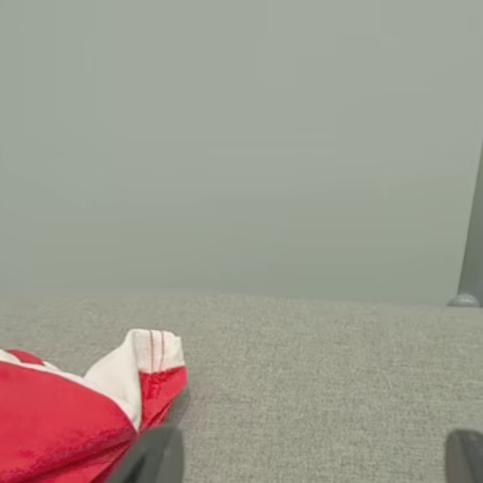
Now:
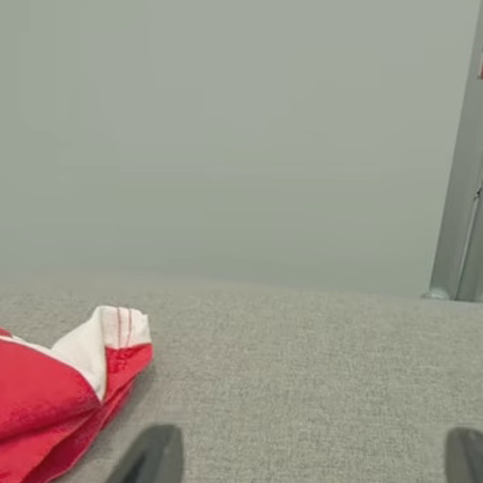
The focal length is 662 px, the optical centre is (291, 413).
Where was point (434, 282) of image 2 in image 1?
[463, 286]
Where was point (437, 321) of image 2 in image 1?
[476, 331]
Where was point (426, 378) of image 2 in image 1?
[470, 394]
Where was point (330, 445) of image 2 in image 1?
[375, 470]
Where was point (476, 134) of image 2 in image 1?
out of view
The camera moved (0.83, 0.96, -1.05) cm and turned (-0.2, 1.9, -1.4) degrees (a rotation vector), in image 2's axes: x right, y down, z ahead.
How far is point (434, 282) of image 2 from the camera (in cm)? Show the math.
Match in image 1: (463, 286)
Lens distortion: small
Corrected for the turn = (463, 286) rotated by (0.2, -1.9, 1.4) degrees = (443, 289)
Parallax in x = 443 - 434 = 9 px, too small to triangulate
Depth by eye: about 77.5 cm
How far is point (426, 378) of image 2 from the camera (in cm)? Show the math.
Match in image 1: (470, 394)
Lens distortion: small
Corrected for the turn = (470, 394) rotated by (0.2, -1.9, 1.4) degrees = (447, 396)
Parallax in x = 447 - 426 = 21 px
Pixels from centre = 447 - 291 = 156 px
Depth = (focal length * move right - pixels from centre * move ahead) / parallax = (662 * 0.83 - 156 * (-1.05)) / 21 = (549.46 - (-163.8)) / 21 = 713.26 / 21 = 34.0 cm
